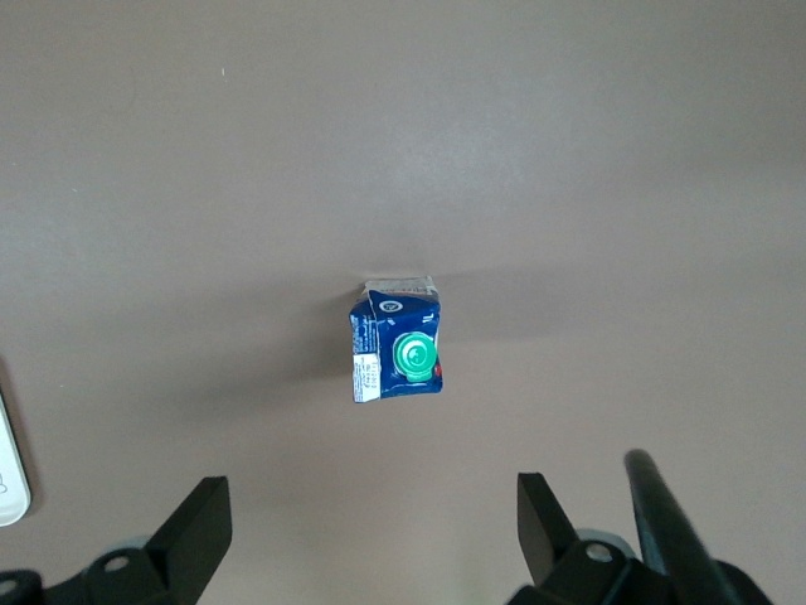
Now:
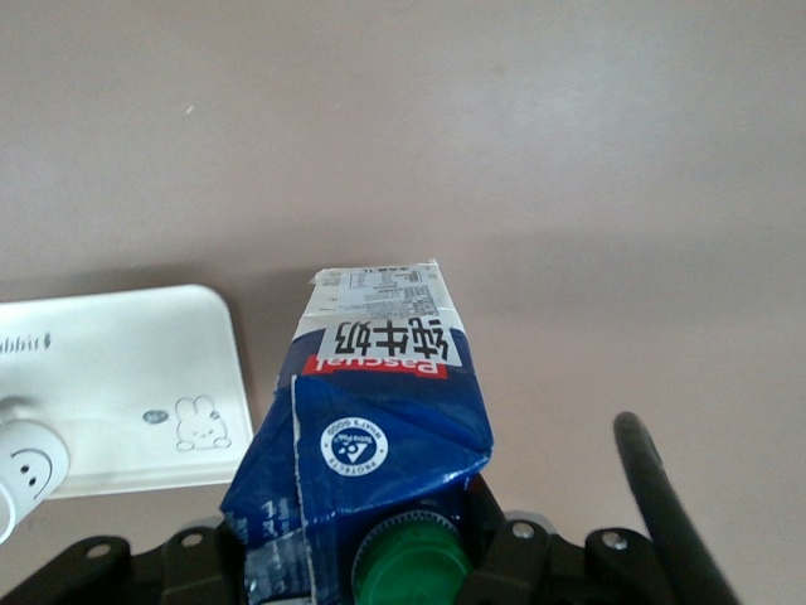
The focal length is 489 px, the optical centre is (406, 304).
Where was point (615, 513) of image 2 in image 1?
[373, 535]
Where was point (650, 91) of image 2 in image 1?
[334, 167]
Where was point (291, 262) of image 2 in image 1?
[49, 321]
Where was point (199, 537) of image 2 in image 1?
on the gripper
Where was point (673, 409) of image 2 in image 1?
[406, 436]
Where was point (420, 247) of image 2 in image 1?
[159, 304]
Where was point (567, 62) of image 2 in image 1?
[261, 147]
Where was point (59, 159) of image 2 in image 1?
out of view
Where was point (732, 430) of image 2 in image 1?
[464, 453]
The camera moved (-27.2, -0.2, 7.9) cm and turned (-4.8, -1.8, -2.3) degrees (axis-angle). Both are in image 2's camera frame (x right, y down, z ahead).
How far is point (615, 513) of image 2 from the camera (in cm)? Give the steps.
Same point in image 1: (373, 535)
Lens distortion: small
With the camera's turn undone = (373, 535) rotated by (4.8, 1.8, 2.3) degrees = (381, 485)
Disparity in x = 381 - 615 = -234 px
Pixels from centre = 381 - 406 = -25 px
Depth = (focal length * move right - pixels from centre * move ahead) / disparity = (489 * (-27.2) - (-25) * 7.9) / (-234) = (-13300.8 - (-197.5)) / (-234) = -13103.3 / (-234) = 56.0 cm
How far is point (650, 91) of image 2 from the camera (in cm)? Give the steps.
Same point in image 1: (334, 167)
Lens distortion: small
With the camera's turn undone = (334, 167) rotated by (4.8, 1.8, 2.3) degrees = (354, 120)
Disparity in x = 354 - 650 = -296 px
Pixels from centre = 354 - 406 = -52 px
Depth = (focal length * move right - pixels from centre * move ahead) / disparity = (489 * (-27.2) - (-52) * 7.9) / (-296) = (-13300.8 - (-410.8)) / (-296) = -12890 / (-296) = 43.5 cm
